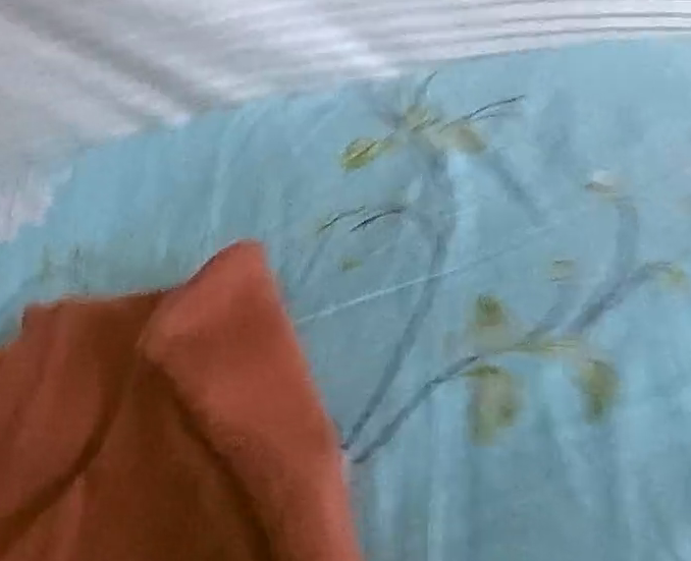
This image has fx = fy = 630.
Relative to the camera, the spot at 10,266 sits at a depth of 11.8 inches.
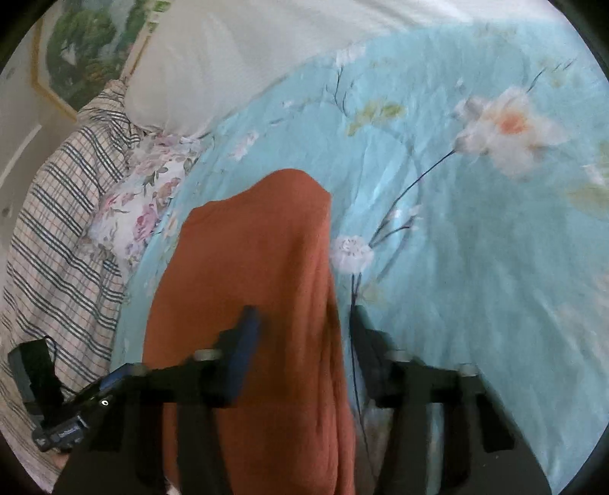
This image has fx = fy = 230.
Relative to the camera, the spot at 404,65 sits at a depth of 8.7 inches.
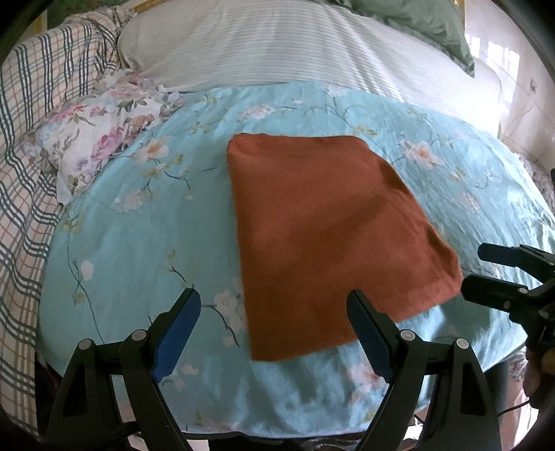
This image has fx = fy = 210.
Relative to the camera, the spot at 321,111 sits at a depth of 17.0 inches.
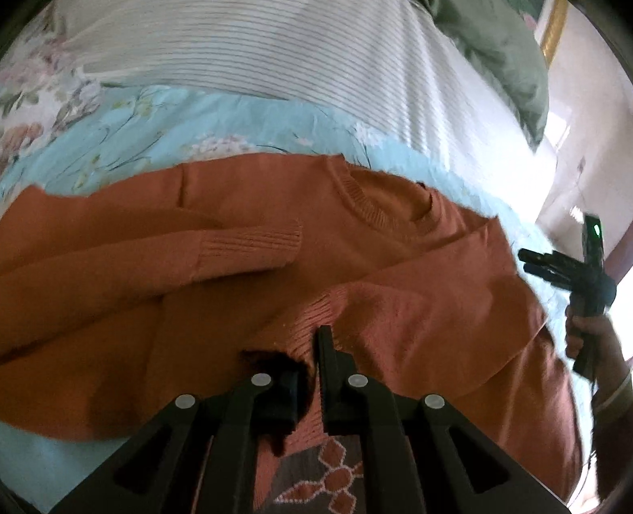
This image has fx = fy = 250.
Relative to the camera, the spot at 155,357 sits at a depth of 4.4 inches.
